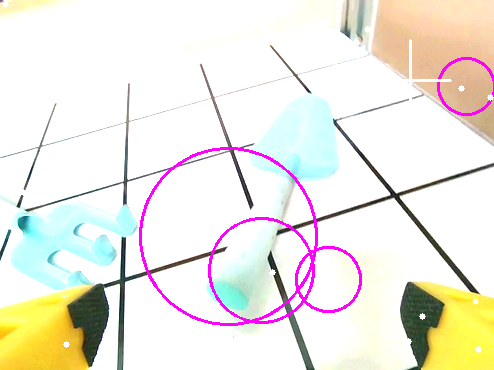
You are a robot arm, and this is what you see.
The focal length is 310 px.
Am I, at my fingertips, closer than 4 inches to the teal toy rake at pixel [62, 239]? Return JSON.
{"answer": false}
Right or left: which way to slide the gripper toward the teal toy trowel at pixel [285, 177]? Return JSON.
{"answer": "right"}
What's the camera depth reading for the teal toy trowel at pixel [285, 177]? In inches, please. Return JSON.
{"answer_in": 9.2}
